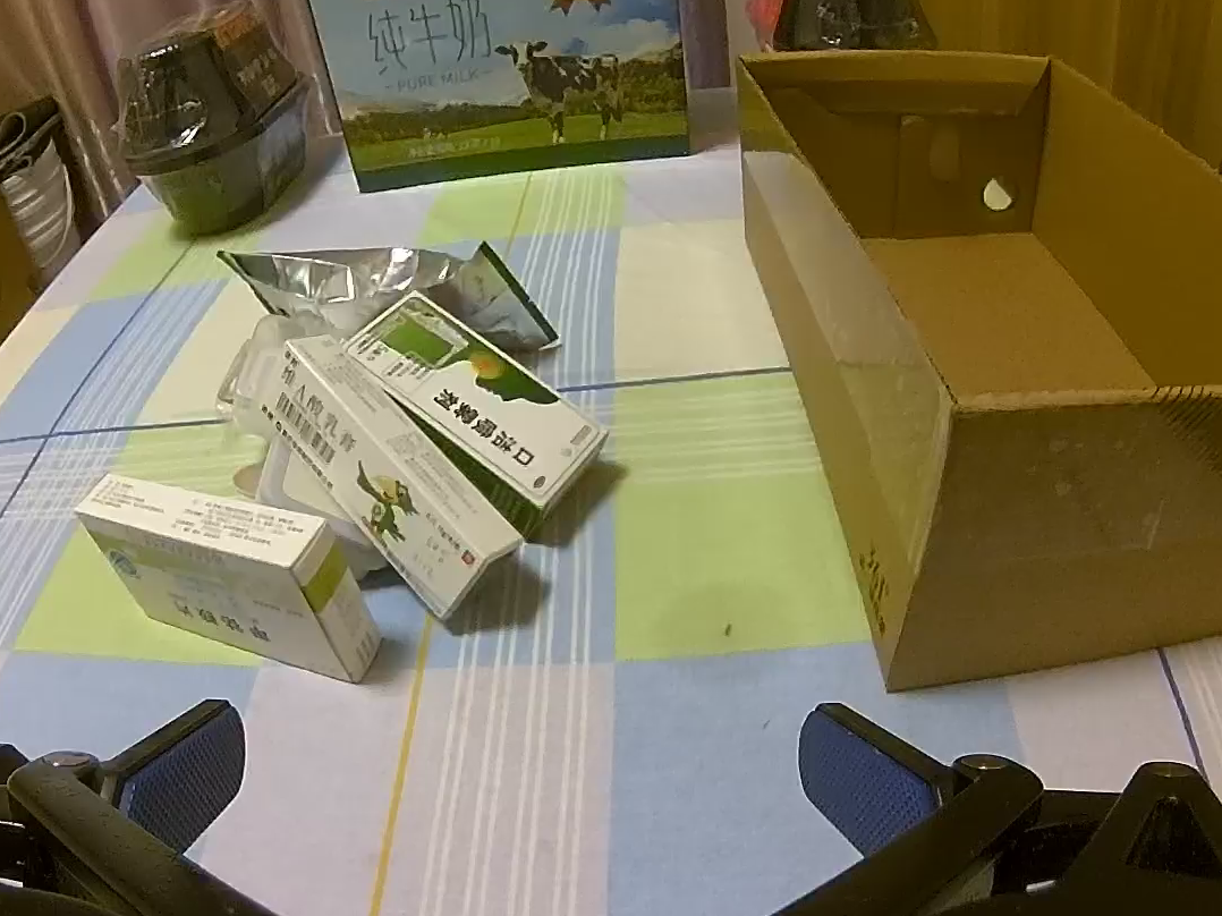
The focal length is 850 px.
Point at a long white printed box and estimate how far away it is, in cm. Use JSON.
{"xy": [376, 461], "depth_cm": 32.9}
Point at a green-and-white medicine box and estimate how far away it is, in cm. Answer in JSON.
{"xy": [244, 574], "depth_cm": 29.8}
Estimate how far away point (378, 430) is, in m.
0.332
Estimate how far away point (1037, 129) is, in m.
0.434
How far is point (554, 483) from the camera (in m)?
0.357
